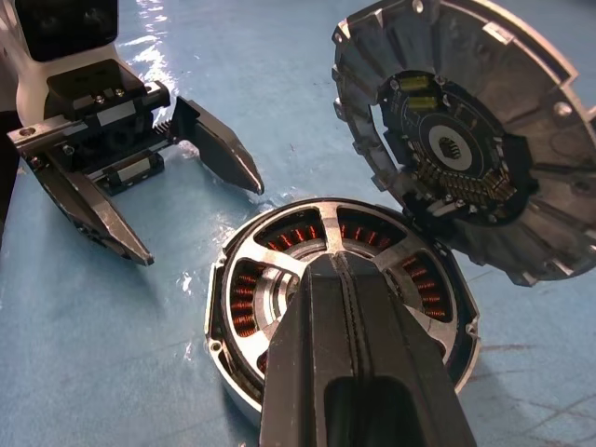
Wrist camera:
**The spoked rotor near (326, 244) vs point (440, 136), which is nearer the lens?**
point (440, 136)

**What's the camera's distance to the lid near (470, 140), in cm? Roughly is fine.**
10

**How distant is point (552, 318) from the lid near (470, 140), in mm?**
112

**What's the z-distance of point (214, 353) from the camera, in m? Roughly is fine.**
0.12

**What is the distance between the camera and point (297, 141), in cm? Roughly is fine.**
26

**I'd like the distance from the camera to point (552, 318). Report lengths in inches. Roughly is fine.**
6

